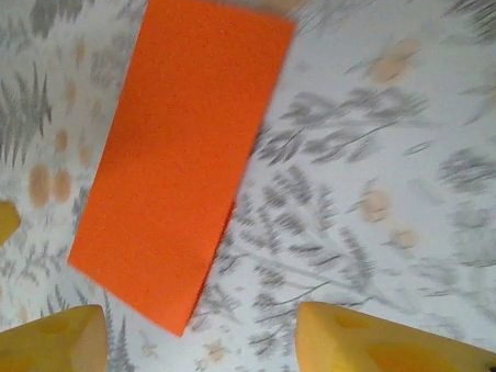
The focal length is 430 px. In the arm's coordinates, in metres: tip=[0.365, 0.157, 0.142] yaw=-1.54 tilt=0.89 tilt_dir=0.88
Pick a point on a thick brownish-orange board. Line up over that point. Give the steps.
Thick brownish-orange board: pixel (209, 57)
Spot straight below the gripper: (398, 260)
Offset right in the image ≈ -0.091 m
Offset up in the image ≈ 0.110 m
Image right, in the arm's axes = (cos(yaw), sin(yaw)) = (cos(-1.54), sin(-1.54)) = (0.031, -1.000)
Image up, in the arm's axes = (-sin(yaw), cos(yaw)) = (1.000, 0.031)
Move = offset right · image right + offset up · image up = -0.091 · (0.031, -1.000) + 0.110 · (1.000, 0.031) = (0.107, 0.094) m
New position = tip + move = (0.365, 0.157) + (0.107, 0.094) = (0.472, 0.251) m
Distance to move = √(0.107² + 0.094²) = 0.142 m
Lined up before moving (within 0.02 m)? 0.142 ≥ 0.02, so no
